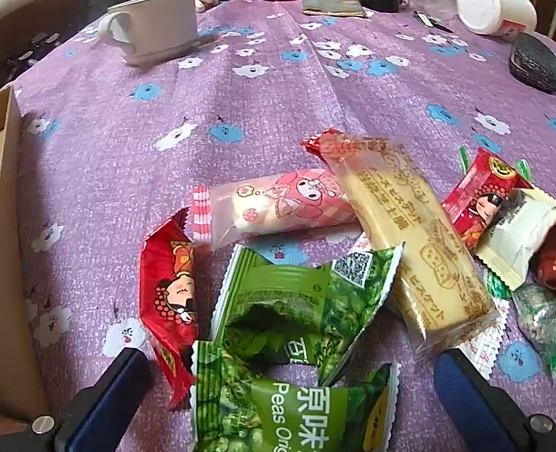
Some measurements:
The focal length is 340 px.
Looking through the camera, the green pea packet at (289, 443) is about 69 millimeters away.
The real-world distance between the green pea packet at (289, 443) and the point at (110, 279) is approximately 104 millimeters.
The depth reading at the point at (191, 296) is 105 millimeters.
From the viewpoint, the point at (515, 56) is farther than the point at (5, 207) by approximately 108 millimeters.
